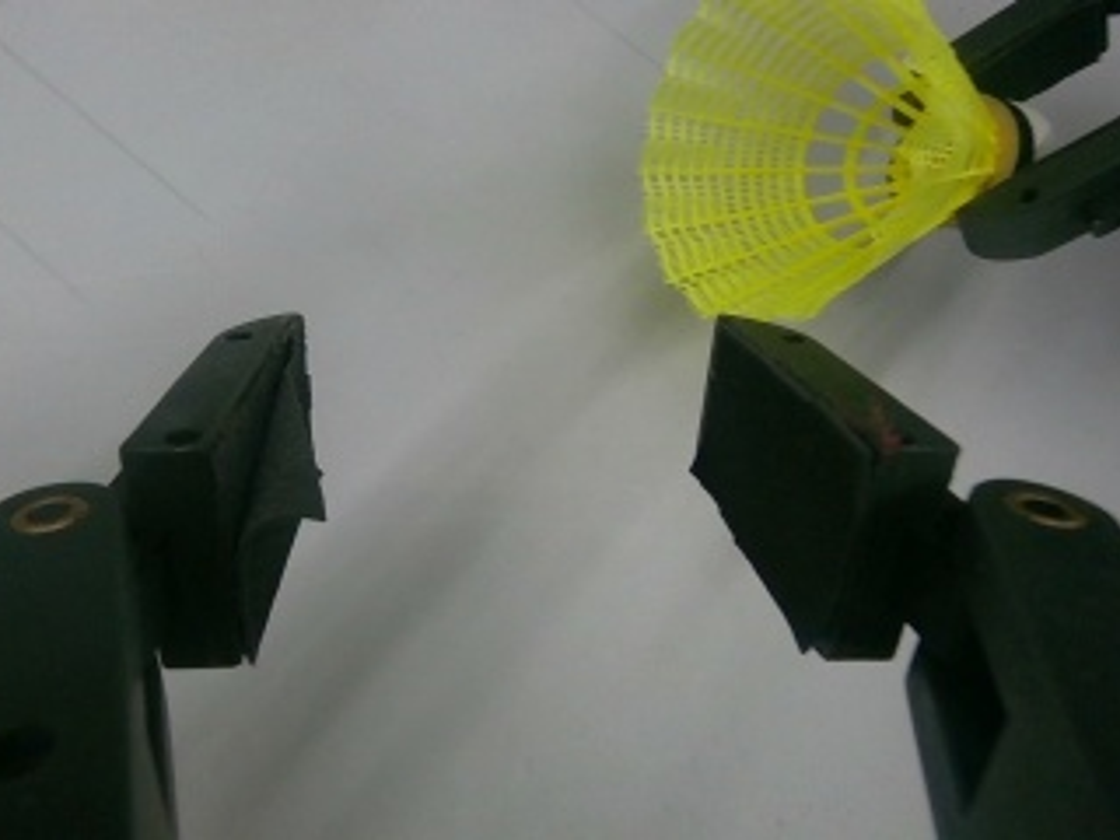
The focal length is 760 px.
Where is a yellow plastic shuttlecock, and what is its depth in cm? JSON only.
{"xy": [820, 148], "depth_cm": 15.3}
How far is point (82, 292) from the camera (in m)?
0.16
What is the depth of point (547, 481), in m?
0.16
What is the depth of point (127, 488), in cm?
7.5
